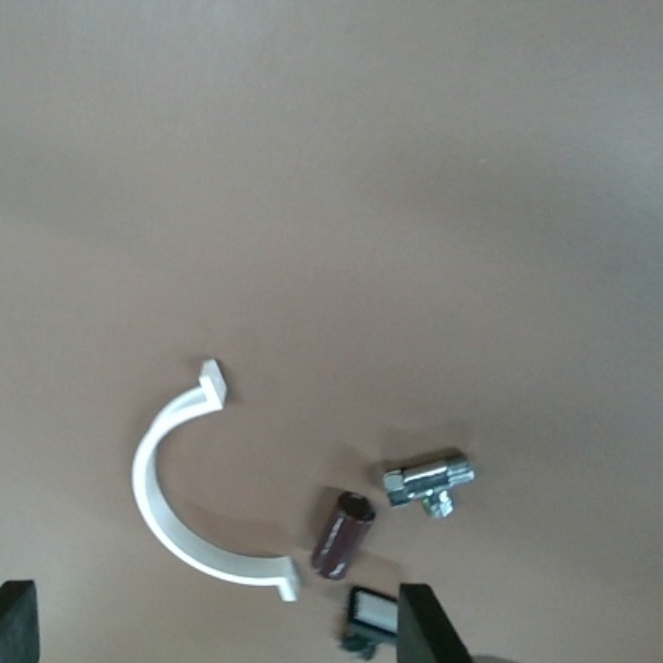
Determine the axial distance between the fingertips and the small metal fitting near (428,482). In m, please. Return JSON.
=> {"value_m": 0.249}
Determine the axial distance between the fingertips and the white curved bracket near (242,569). In m, please. Return JSON.
=> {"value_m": 0.304}
Does the small metal fitting near (428,482) lie left or right of the jaws? Return JSON.
=> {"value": "right"}
